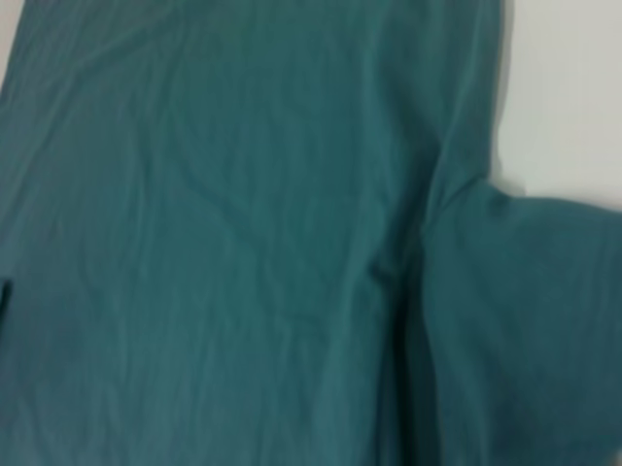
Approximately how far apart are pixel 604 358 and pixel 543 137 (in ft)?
0.31

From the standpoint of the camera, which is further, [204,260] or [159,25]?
[159,25]

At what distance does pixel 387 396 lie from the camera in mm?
243

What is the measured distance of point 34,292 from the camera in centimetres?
43.9

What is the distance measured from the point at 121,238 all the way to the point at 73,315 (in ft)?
0.20

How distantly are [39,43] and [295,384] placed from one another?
0.49 m

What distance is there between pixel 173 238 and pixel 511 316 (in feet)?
0.71

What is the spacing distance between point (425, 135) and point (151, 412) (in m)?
0.21

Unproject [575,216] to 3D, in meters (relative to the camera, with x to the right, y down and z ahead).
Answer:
(0.099, -0.008, 0.226)

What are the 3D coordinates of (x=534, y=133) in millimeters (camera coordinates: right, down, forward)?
(91, -43, 249)

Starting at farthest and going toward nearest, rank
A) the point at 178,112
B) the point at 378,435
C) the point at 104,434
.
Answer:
the point at 178,112
the point at 104,434
the point at 378,435

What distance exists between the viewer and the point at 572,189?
0.23m

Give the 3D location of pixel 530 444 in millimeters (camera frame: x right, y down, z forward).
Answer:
(75, 73, 209)

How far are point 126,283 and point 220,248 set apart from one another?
0.08 metres

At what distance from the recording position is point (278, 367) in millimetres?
283

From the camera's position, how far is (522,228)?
0.775 ft

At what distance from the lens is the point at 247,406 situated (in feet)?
0.94

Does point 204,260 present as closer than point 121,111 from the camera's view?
Yes

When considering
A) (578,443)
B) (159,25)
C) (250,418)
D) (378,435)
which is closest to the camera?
(578,443)

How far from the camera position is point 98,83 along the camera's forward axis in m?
0.49

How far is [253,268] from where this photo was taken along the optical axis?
31.7 cm

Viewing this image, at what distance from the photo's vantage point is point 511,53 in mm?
268

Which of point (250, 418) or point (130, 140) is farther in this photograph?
point (130, 140)
